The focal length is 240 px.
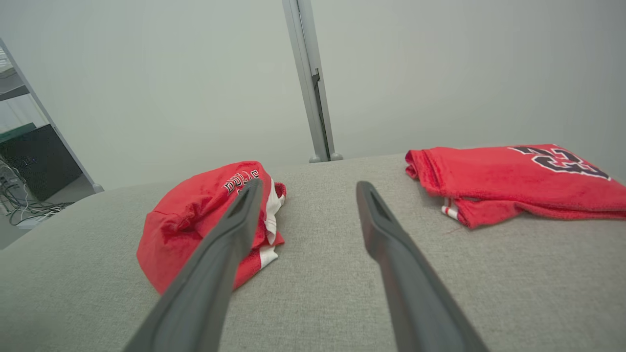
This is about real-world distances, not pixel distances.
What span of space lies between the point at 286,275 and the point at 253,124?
58.8 centimetres

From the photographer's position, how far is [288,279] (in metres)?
0.234

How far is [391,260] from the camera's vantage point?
2.70 inches

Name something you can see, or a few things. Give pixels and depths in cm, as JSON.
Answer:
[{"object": "garment", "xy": [186, 220], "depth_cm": 22.5}]

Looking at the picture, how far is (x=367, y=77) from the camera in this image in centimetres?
63.0

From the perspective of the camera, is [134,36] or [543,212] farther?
[134,36]

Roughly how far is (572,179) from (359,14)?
52.5 cm

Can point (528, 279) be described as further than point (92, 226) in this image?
No

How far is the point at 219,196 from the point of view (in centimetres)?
25.8

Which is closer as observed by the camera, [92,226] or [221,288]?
[221,288]

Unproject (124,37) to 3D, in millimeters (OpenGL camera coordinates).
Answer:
(-536, 390, -673)

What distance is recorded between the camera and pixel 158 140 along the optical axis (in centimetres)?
83.7

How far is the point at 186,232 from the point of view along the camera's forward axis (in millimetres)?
231

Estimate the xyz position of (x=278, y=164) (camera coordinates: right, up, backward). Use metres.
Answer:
(-0.107, 0.028, -0.803)

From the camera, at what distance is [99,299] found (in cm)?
26.0

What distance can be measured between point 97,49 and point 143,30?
0.189m

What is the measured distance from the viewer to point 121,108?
79.6 centimetres

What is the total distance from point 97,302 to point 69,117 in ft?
3.110
